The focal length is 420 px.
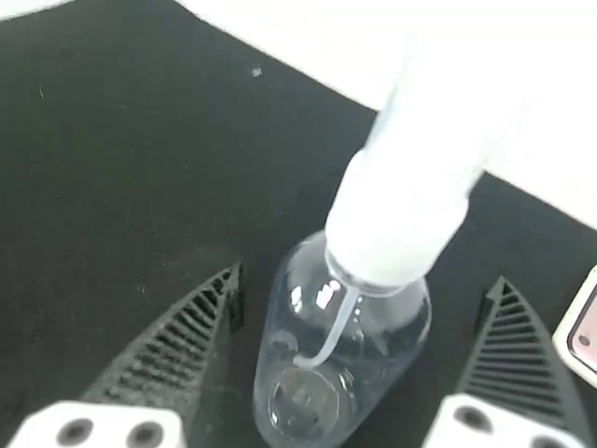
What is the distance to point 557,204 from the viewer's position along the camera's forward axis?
0.903 ft

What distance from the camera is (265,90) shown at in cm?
29.9

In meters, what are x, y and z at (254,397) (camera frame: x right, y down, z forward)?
(-0.015, 0.069, 0.163)

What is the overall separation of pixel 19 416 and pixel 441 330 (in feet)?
0.579

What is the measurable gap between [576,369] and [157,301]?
0.635ft

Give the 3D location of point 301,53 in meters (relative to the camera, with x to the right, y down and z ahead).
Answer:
(0.006, -0.132, 0.340)

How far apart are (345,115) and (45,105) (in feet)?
0.623

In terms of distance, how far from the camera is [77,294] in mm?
181

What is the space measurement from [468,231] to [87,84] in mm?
256

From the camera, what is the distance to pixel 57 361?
16.2 centimetres

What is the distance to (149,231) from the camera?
209 mm

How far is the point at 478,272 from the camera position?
227 mm

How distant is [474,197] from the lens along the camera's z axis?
0.877 feet

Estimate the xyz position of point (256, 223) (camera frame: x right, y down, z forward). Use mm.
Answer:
(-19, 3, 222)

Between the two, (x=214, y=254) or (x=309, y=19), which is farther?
(x=309, y=19)

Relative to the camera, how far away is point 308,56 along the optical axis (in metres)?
0.338

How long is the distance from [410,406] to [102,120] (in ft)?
0.749

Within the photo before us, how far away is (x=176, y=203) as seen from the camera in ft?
0.732

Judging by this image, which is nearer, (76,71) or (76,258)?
(76,258)

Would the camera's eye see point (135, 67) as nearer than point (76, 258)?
No

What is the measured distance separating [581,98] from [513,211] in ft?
0.246
